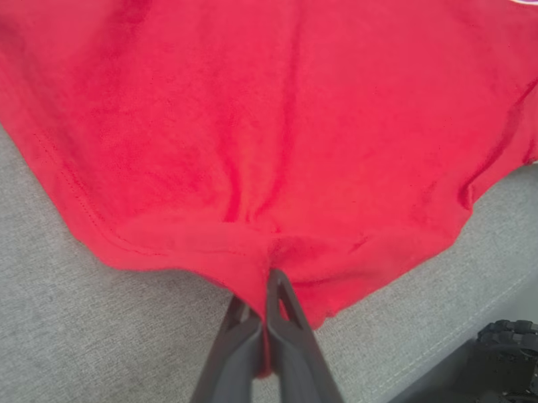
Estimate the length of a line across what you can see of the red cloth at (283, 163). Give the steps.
Physical span ≈ 30.6 cm
Edge pixels: (28, 163), (524, 163)
Span in pixels = 524 - 28 = 496 px
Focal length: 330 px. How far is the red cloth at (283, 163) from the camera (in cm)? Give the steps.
Distance from the camera = focal length · physical span / span in pixels = 330 · 30.6 / 496 = 20.4 cm
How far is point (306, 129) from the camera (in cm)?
21.0
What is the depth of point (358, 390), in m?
0.19
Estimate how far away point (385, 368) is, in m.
0.20
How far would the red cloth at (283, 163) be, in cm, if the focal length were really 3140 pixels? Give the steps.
Distance from the camera = focal length · physical span / span in pixels = 3140 · 30.6 / 496 = 193.7 cm
